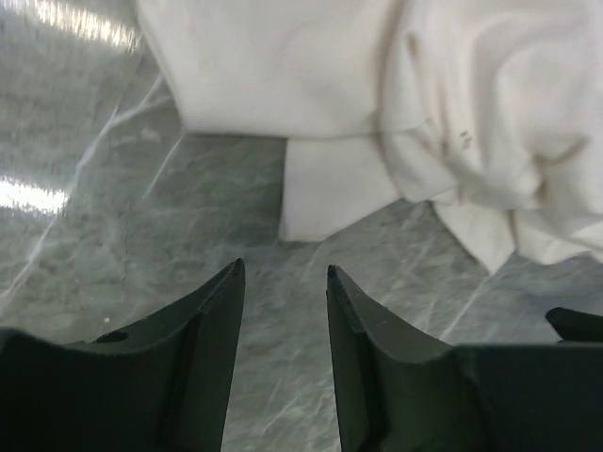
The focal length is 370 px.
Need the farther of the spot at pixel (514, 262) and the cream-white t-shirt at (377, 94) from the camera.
The spot at pixel (514, 262).
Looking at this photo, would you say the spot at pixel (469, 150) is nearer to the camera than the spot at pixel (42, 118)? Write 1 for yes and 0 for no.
0
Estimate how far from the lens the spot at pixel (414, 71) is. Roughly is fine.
~7 inches.
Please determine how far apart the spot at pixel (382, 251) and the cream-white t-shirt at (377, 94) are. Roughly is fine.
~4 inches.
